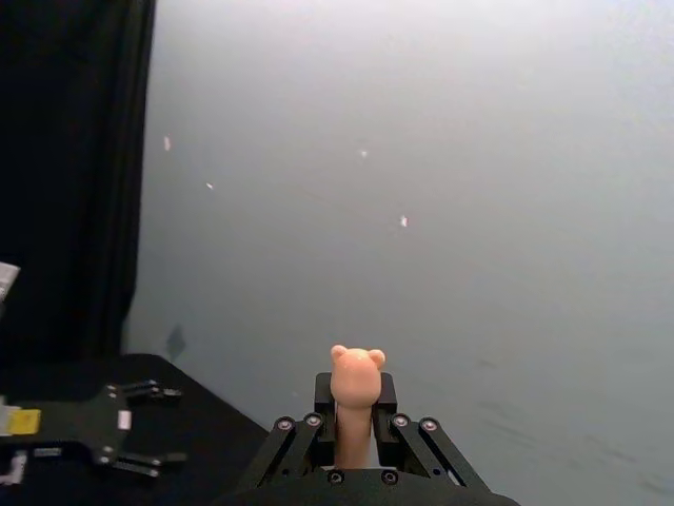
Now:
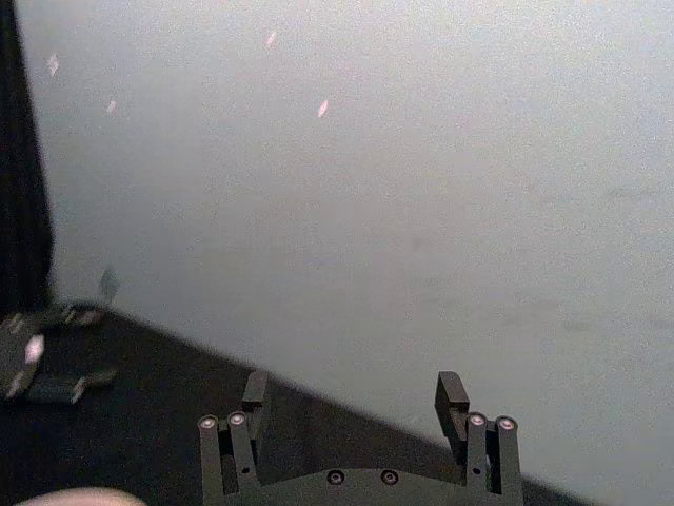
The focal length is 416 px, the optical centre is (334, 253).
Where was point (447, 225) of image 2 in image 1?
[517, 351]
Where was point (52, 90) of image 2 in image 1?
[161, 164]
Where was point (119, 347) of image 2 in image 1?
[178, 409]
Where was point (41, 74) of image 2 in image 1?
[155, 150]
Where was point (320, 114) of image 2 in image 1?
[402, 224]
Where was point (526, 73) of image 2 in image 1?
[609, 220]
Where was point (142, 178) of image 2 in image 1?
[225, 252]
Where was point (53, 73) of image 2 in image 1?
[165, 151]
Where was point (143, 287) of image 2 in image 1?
[208, 352]
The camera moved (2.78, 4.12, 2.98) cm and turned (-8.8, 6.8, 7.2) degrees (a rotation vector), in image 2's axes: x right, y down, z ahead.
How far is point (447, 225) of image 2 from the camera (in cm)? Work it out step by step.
Match in image 1: (517, 351)
Lens distortion: small
Without the rotation = (517, 351) rotated by (8.8, -6.8, -7.2) degrees = (464, 264)
Disparity in y = 264 − 225 = 39 px
Pixels from centre = 264 − 253 = 11 px
Depth = (focal length × move down − pixels from centre × move ahead) ÷ disparity = (416 × 4.12 − 11 × 2.98) ÷ 39 = (1713.92 − 32.78) ÷ 39 = 1681.14 ÷ 39 = 43.1 cm
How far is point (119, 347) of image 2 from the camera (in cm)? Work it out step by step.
Match in image 1: (178, 409)
Lens distortion: small
Without the rotation = (178, 409) rotated by (8.8, -6.8, -7.2) degrees = (146, 366)
Disparity in x = 146 − 119 = 27 px
Pixels from centre = 146 − 334 = -188 px
Depth = (focal length × move right − pixels from centre × move ahead) ÷ disparity = (416 × 2.78 − (-188) × 2.98) ÷ 27 = (1156.48 − (-560.24)) ÷ 27 = 1716.72 ÷ 27 = 63.6 cm
